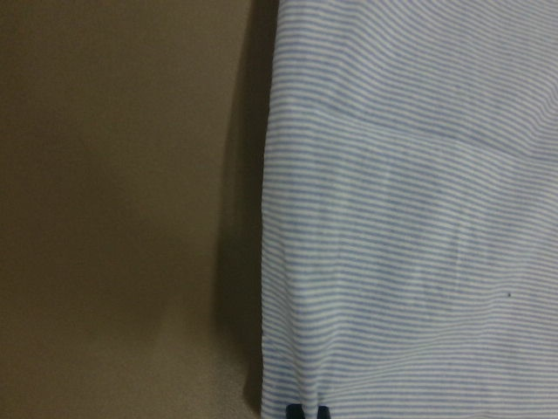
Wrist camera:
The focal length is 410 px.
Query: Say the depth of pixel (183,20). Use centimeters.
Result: 14
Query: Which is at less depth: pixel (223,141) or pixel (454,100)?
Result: pixel (223,141)
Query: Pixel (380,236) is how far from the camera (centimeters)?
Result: 16
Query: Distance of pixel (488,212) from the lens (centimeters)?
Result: 18
